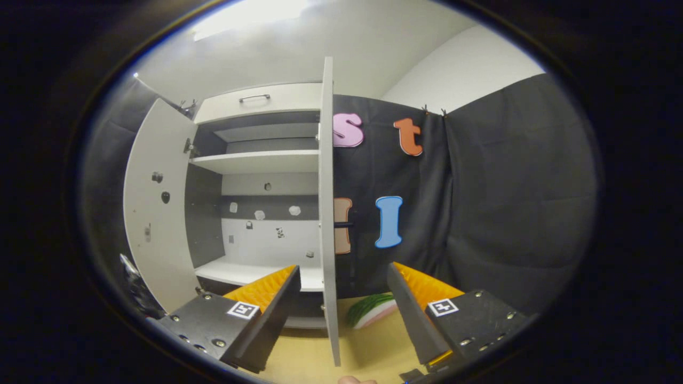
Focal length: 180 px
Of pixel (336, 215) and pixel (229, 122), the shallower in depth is pixel (229, 122).
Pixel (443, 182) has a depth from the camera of 86.5 cm.
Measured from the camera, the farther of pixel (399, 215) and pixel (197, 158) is pixel (399, 215).
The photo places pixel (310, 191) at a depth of 73.3 cm.
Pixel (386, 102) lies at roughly 92.7 cm from the camera.
